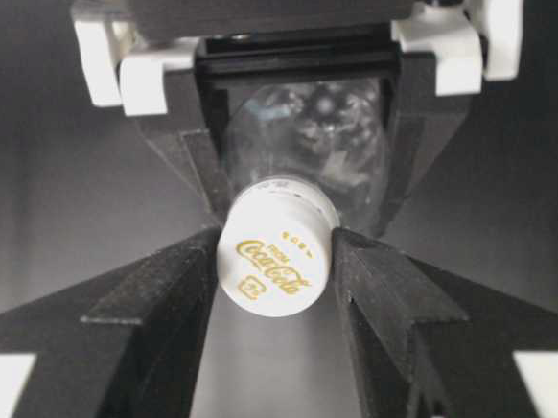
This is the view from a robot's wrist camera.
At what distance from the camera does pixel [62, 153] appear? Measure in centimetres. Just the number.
37.1

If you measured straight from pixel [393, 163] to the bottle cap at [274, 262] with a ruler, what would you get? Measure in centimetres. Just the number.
9.0

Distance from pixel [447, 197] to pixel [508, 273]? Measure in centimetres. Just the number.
5.8

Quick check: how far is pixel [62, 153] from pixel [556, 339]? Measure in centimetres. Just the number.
33.7

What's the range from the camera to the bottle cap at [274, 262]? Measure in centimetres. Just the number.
15.7

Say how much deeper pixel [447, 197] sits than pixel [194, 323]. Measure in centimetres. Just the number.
21.1

